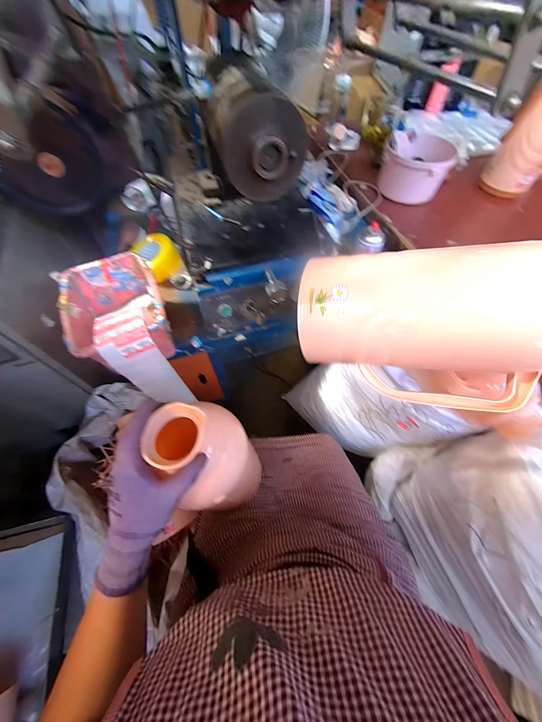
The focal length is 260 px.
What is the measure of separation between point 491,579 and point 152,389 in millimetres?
704

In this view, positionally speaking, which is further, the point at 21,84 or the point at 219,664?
the point at 21,84

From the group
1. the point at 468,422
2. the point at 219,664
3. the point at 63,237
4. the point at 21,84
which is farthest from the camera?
the point at 63,237

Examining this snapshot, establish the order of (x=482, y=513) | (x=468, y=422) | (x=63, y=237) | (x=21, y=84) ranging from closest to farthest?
(x=21, y=84) → (x=482, y=513) → (x=468, y=422) → (x=63, y=237)

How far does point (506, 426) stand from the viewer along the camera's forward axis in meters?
0.46

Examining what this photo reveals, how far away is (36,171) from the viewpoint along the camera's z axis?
0.53 m

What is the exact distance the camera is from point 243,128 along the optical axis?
0.37 meters

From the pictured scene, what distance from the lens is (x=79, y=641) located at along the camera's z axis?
25.1 centimetres

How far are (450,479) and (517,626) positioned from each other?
20.2cm

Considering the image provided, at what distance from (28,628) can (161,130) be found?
1.54 meters

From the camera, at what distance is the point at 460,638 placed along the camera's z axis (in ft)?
0.75

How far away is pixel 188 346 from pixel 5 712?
0.67m

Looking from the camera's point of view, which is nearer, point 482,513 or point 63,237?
point 482,513

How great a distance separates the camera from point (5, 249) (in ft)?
1.64

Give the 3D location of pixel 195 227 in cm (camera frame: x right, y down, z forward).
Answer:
(-16.9, -29.7, 58.7)

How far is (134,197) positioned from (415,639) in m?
1.02

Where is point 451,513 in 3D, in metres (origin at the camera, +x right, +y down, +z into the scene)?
(0.334, 0.282, 0.488)

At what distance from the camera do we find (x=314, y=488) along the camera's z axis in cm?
56.7

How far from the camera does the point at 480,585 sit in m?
0.44

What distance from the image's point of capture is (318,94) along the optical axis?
115.9 cm

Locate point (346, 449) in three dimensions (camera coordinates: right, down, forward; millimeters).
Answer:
(221, 260, 772)

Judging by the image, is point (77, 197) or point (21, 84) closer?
point (21, 84)

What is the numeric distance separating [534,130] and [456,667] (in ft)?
3.67
